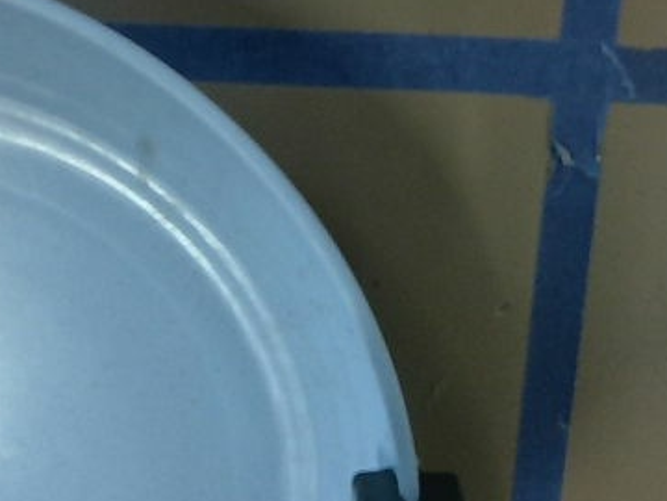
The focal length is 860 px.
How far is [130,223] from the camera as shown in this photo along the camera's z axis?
0.154 m

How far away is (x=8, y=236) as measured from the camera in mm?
156

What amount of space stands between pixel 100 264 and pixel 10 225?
1.7 centimetres

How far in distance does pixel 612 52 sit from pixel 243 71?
0.214 feet

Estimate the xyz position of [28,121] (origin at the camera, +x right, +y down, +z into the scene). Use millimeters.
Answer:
(-53, -22, 149)

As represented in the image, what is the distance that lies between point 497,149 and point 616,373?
5.0 centimetres

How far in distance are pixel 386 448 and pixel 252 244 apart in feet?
0.139

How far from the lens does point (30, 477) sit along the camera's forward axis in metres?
0.169

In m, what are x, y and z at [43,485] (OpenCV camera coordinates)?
(-0.056, 0.045, 0.170)

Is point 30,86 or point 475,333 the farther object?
point 475,333

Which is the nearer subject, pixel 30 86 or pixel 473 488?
pixel 30 86

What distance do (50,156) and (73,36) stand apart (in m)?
0.024

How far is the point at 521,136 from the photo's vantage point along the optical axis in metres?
0.155

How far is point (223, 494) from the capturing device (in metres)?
0.169

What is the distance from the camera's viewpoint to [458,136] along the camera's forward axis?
15.5 cm

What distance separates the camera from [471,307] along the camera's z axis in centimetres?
16.5

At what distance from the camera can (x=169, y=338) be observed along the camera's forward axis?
16.0cm

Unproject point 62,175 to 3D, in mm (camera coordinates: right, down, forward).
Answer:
(-48, -13, 152)

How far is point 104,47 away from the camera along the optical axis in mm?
138

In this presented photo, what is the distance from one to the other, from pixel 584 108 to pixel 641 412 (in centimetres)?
6.1
